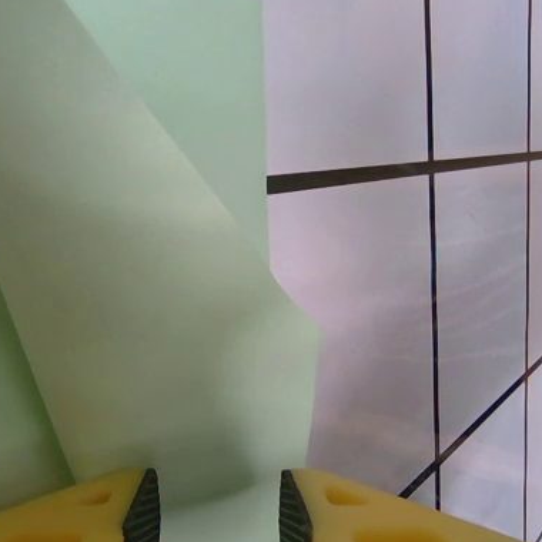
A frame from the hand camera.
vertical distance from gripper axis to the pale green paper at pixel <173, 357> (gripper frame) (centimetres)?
Up by 1.7 cm.
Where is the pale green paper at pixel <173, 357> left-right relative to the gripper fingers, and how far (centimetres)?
Left by 0.8 cm.
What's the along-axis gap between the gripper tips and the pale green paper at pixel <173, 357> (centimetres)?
Approx. 1.5 cm.
